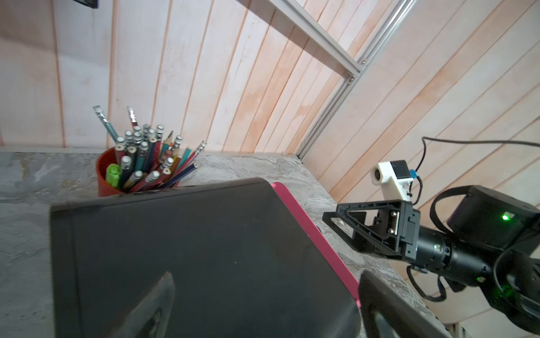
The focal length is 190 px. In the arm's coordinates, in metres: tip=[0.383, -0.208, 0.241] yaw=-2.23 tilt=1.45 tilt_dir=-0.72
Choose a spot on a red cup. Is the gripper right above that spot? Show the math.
Red cup: pixel (106, 179)
Where the gripper would land: (232, 317)
Error right in the image ≈ -0.144 m
Error up in the image ≈ 0.120 m
Image right, in the arm's axes = (cos(yaw), sin(yaw)) = (cos(-2.23), sin(-2.23)) = (-0.612, -0.790)
Image up, in the arm's axes = (-sin(yaw), cos(yaw)) = (0.790, -0.612)
Move = error right × image right + error up × image up = -0.144 × (-0.612, -0.790) + 0.120 × (0.790, -0.612) = (0.183, 0.040) m
New position = tip + move = (0.383, -0.208) + (0.183, 0.040) = (0.566, -0.168) m
Length of the move = √(0.183² + 0.040²) = 0.187 m
Lined up (within 0.02 m)? 0.187 ≥ 0.02, so no
